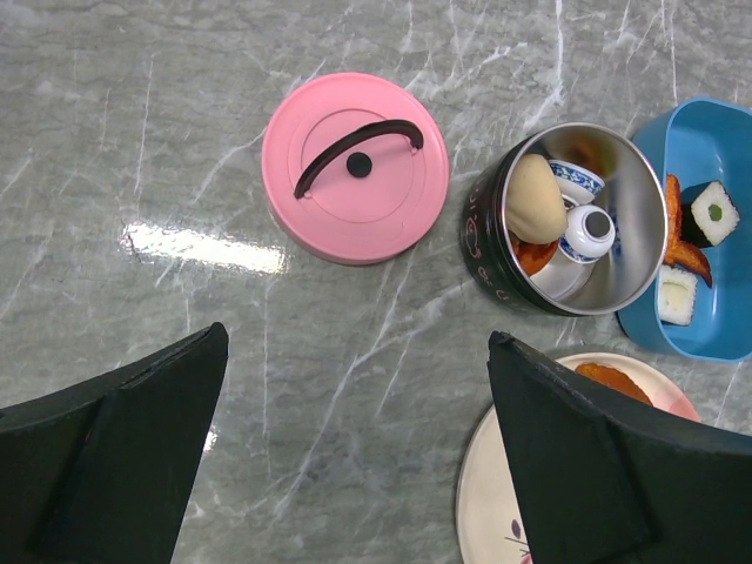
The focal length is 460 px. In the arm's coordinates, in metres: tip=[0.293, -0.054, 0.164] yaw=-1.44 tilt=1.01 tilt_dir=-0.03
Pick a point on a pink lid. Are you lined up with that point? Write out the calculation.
Pink lid: at (374, 196)
Going straight down, the gripper lands at: (307, 335)
Offset right in the picture: about 0.038 m
Offset up in the picture: about 0.090 m
Picture right, in the arm's axes = (cos(yaw), sin(yaw)) = (cos(-1.44), sin(-1.44)) = (0.130, -0.991)
Picture up, in the arm's axes = (-sin(yaw), cos(yaw)) = (0.991, 0.130)
Move = offset right * picture right + offset up * picture up = 0.038 * (0.130, -0.991) + 0.090 * (0.991, 0.130) = (0.094, -0.026) m
New position = tip + move = (0.293, -0.054) + (0.094, -0.026) = (0.387, -0.080) m
Distance to move = sqrt(0.094^2 + (-0.026)^2) = 0.098 m
Lined up (within 0.02 m)? 0.098 >= 0.02, so no
